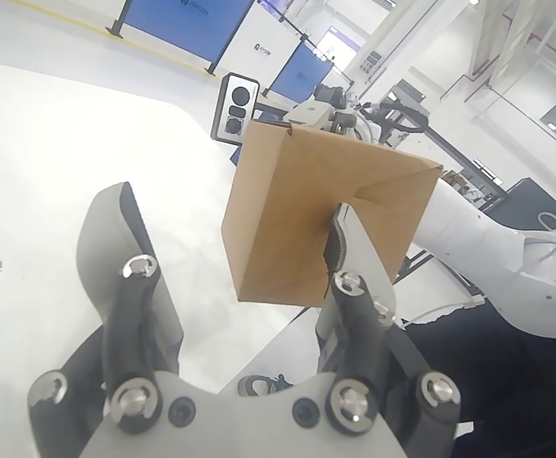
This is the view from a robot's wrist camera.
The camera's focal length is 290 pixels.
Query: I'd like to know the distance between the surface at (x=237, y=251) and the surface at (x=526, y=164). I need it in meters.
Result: 8.251 m
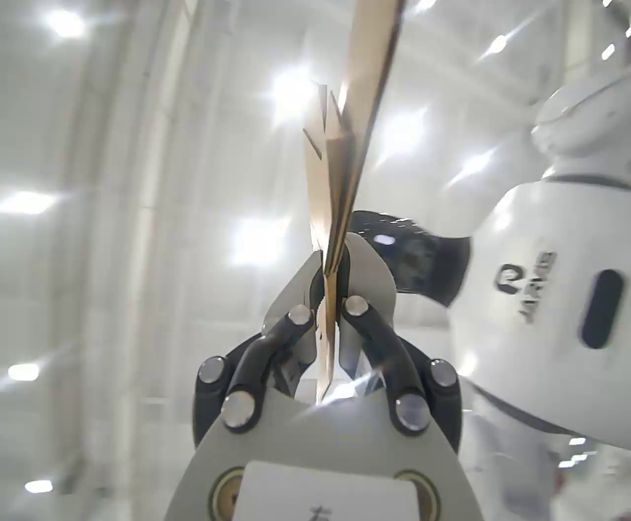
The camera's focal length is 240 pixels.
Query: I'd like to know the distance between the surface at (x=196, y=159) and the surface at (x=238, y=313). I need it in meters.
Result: 2.516 m
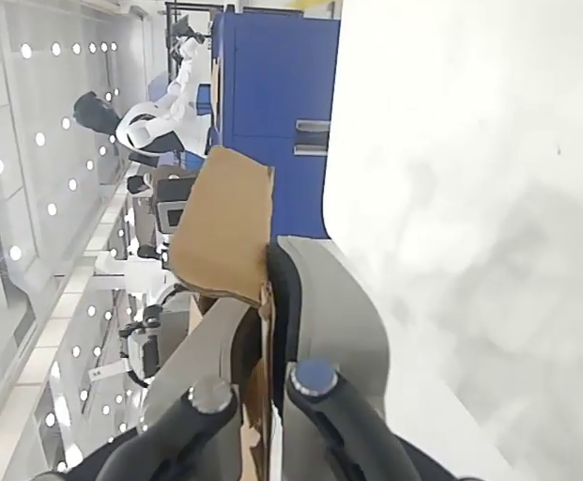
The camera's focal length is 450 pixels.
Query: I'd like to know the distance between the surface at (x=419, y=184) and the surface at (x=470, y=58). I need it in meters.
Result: 0.108 m
